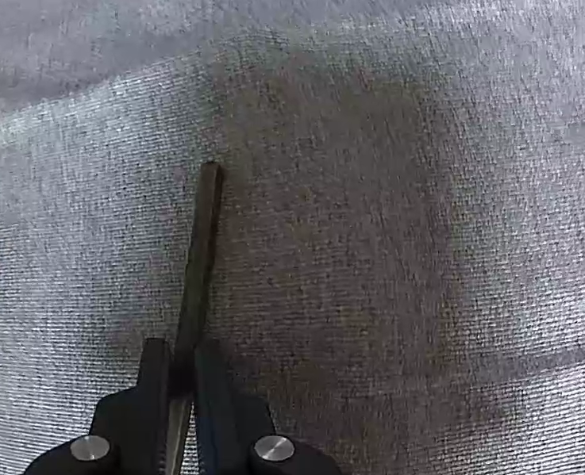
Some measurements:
1. Next, the distance between point (376, 68) and point (85, 125).
a) 93 millimetres b) 132 millimetres c) 65 millimetres
a)
2. Compute the depth of point (25, 180) in camera coordinates.
a) 97 millimetres b) 142 millimetres c) 209 millimetres
b)
3. What depth would a depth sensor at the camera report for point (85, 125)?
a) 144 millimetres b) 697 millimetres c) 1532 millimetres d) 317 millimetres
a)
4. Depth to point (329, 397), please.
a) 116 millimetres b) 181 millimetres
a)
5. I want to know how far point (406, 35) is from the camera.
a) 137 millimetres b) 19 millimetres c) 37 millimetres d) 71 millimetres
a)
6. Find the distance between point (25, 180) and point (571, 164).
a) 371 millimetres b) 77 millimetres c) 169 millimetres d) 816 millimetres
c)
